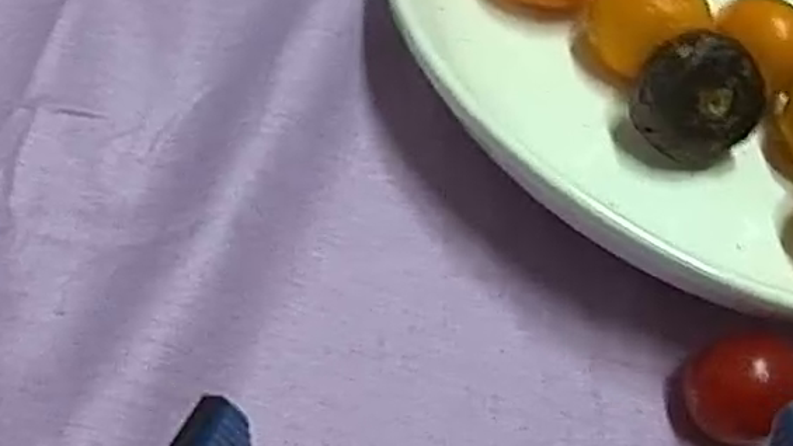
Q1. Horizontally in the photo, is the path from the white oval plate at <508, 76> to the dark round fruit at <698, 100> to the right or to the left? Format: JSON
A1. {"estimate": "right"}

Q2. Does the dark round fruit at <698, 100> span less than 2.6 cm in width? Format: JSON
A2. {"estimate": false}

